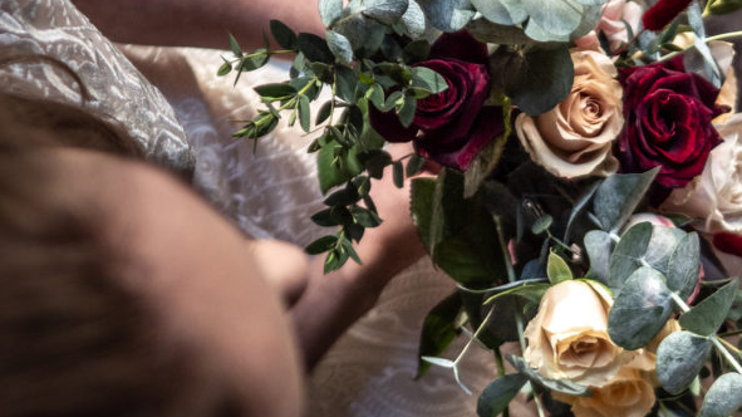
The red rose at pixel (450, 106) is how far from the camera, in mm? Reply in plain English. Looking through the camera, the red rose at pixel (450, 106) is about 692 mm away.
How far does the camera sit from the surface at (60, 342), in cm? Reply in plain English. Measured from the camera, the surface at (60, 342) is 59.5 cm away.
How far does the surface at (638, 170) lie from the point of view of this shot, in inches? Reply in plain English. The camera sees the surface at (638, 170) at a depth of 29.2 in.
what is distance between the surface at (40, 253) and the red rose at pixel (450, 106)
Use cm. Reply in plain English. A straight line from the surface at (40, 253) to the red rose at pixel (450, 106) would be 21.0 cm long.
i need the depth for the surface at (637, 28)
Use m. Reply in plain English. The surface at (637, 28) appears at a camera distance of 0.775 m.
